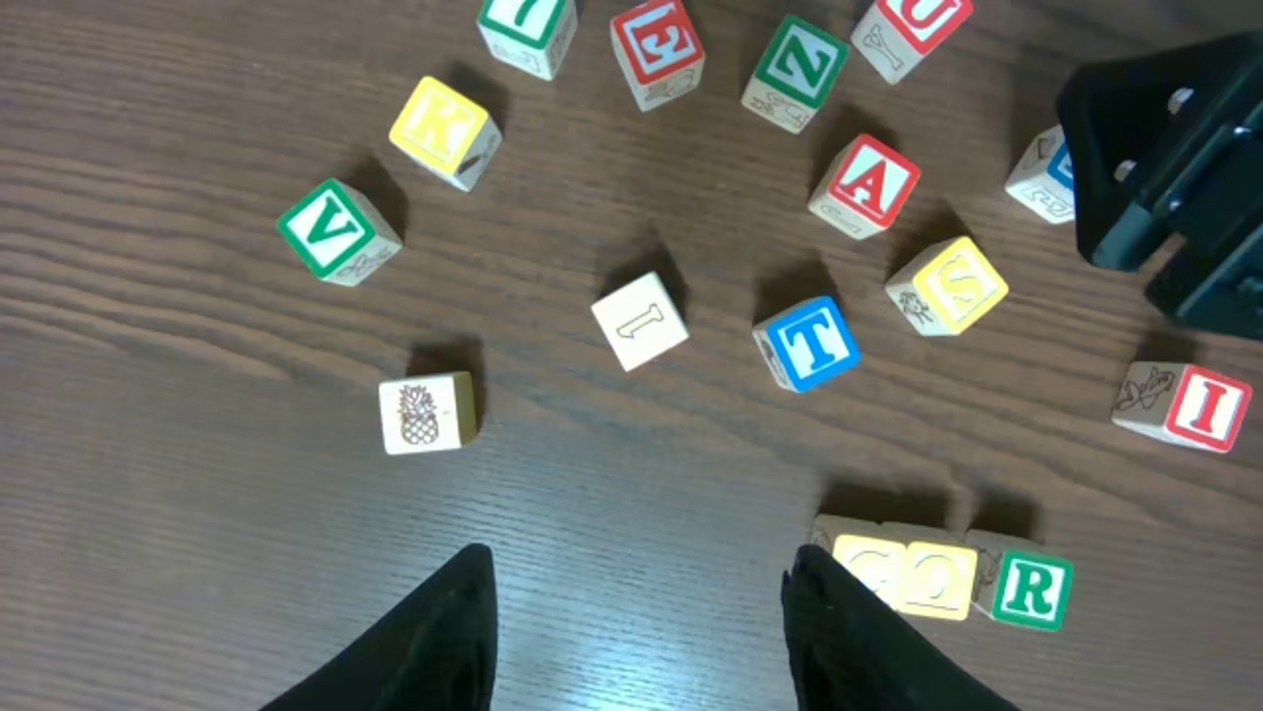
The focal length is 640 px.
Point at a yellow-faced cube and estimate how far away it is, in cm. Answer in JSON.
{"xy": [445, 131], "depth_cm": 25.3}
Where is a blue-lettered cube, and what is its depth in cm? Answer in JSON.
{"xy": [804, 338], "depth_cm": 25.8}
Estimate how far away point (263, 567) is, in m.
0.287
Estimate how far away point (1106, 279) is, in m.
0.290
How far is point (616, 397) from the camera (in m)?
0.287
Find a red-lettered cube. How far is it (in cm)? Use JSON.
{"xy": [656, 38], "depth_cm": 25.4}
